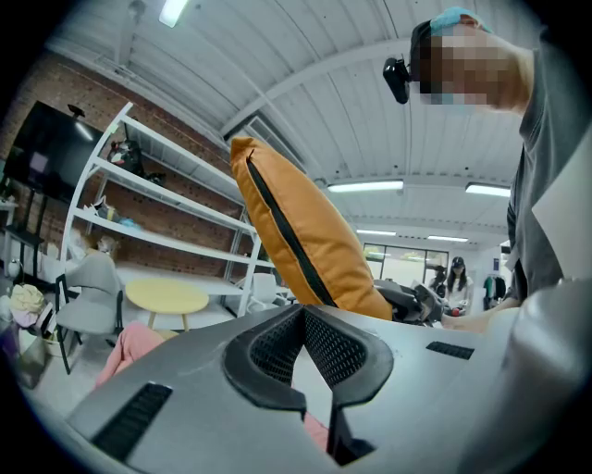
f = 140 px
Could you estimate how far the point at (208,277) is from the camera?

It's 1.792m away.

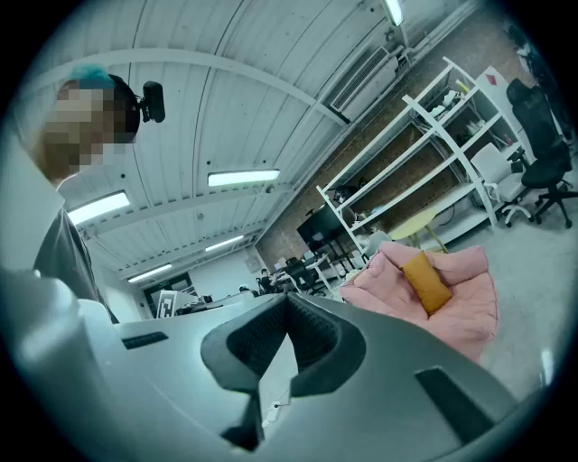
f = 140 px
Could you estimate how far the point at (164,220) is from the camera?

It's 2.034m away.

